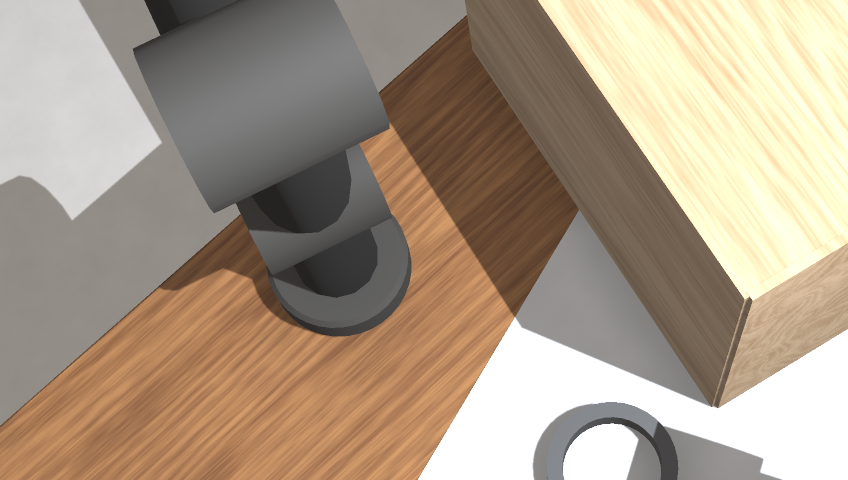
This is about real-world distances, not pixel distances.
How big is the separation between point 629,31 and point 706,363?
0.930ft

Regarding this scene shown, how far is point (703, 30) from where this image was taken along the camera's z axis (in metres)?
1.119

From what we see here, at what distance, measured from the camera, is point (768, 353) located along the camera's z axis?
4.125ft

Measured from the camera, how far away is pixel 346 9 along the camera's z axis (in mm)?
2170

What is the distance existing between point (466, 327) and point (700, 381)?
0.628ft

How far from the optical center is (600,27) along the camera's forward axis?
1126 millimetres

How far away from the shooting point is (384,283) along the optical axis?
1371mm

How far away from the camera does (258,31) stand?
2.608ft

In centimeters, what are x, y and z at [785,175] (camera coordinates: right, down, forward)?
(22.6, -4.0, 108.4)

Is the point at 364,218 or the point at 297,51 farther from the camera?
the point at 364,218

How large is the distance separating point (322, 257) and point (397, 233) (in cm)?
12.4

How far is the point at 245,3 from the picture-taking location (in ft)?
2.657

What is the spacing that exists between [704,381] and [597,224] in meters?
0.152

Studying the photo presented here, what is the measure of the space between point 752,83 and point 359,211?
0.934ft

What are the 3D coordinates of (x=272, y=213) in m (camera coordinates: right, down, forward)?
(-0.097, -0.017, 1.106)

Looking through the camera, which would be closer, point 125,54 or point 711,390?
point 711,390

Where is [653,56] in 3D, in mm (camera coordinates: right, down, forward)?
(148, -118, 1117)

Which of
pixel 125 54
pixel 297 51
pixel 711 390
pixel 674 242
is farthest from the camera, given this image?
pixel 125 54

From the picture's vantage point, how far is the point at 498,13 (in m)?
1.279

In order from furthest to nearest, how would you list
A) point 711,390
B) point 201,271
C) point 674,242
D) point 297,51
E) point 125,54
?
point 125,54
point 201,271
point 711,390
point 674,242
point 297,51

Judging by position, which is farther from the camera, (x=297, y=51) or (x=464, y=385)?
(x=464, y=385)

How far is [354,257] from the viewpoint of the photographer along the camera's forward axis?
130.6 centimetres

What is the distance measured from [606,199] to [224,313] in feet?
1.104
